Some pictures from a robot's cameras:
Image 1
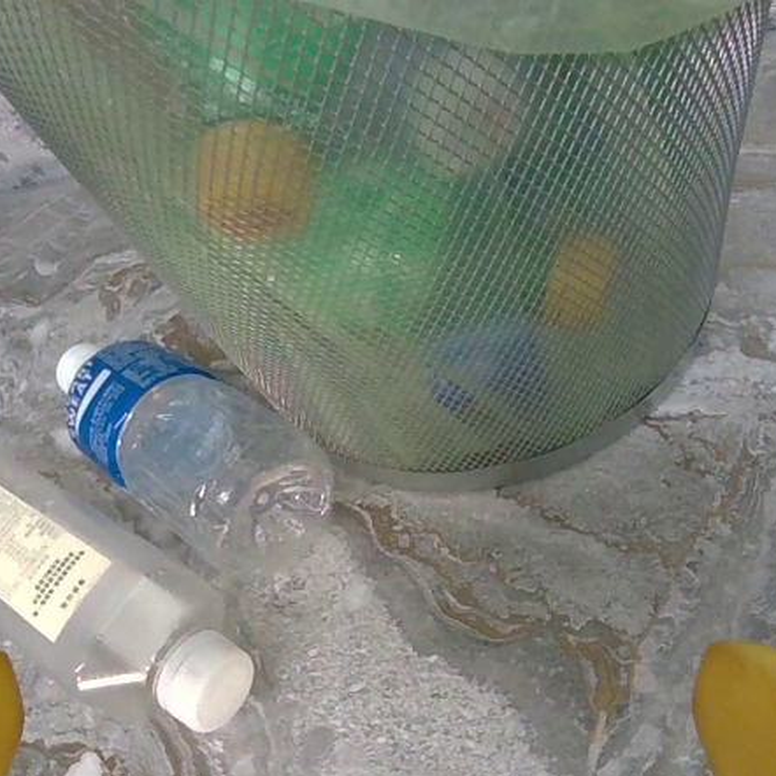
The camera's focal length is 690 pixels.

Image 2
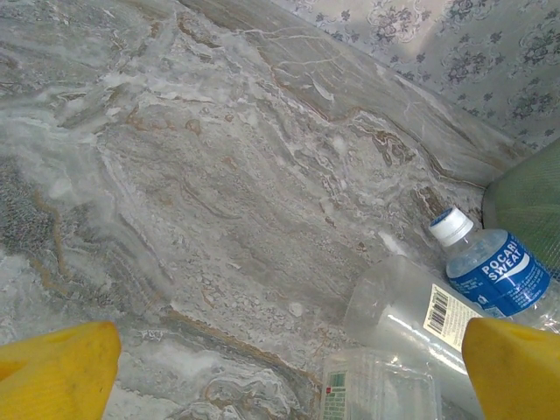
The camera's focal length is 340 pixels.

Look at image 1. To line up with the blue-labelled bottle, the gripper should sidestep left.
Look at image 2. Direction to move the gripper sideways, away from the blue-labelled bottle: left.
